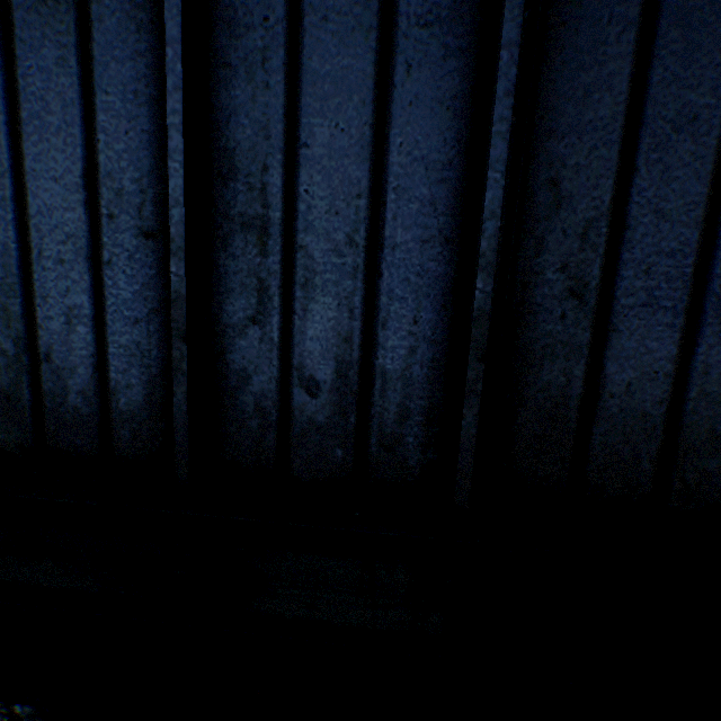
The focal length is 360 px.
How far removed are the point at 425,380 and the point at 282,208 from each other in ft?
3.60

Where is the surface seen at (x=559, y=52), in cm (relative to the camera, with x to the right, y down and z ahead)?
(86, -133, 156)

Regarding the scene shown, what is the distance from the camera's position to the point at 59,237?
186 cm

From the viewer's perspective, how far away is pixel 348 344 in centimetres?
182

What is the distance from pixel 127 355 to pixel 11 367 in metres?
0.69

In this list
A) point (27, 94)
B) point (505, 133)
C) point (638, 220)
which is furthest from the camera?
point (27, 94)

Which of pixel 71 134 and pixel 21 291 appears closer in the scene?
pixel 71 134

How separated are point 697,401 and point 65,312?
10.6 ft

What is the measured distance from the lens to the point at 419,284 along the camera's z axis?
5.75ft

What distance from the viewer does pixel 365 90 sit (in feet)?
5.40

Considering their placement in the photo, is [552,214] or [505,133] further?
[552,214]

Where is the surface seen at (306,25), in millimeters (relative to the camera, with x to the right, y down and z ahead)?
(-241, -1510, 1624)

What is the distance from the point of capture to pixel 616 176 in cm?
162

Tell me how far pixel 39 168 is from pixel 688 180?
308cm

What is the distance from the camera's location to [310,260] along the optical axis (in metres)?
1.78

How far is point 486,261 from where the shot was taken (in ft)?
5.24

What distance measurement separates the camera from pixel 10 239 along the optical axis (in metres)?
1.88

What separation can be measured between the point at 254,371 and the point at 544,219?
1.59m

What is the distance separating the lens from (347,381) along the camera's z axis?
1.85 meters

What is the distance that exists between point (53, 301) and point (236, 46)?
157 cm

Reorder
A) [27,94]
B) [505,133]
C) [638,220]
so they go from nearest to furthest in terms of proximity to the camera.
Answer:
[505,133]
[638,220]
[27,94]

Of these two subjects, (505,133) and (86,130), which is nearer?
(505,133)

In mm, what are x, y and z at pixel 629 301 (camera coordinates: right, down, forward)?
(1258, -277, 1688)
